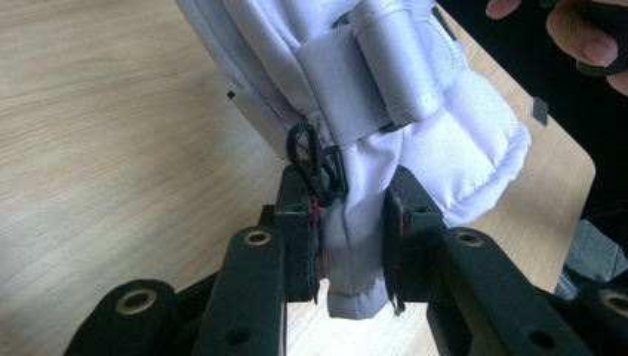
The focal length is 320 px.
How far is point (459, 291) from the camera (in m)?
0.060
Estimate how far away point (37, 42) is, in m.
0.200
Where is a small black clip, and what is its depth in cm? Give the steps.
Pixel: (319, 168)
Edge pixels: (299, 173), (338, 149)
Size in the image = √((338 - 299)² + (173 - 149)²) = 46 px
Real size ≈ 1.2 cm
Depth = focal length × real size / size in the image = 320 × 1.2 / 46 = 8.3 cm
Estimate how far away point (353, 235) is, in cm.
8.8
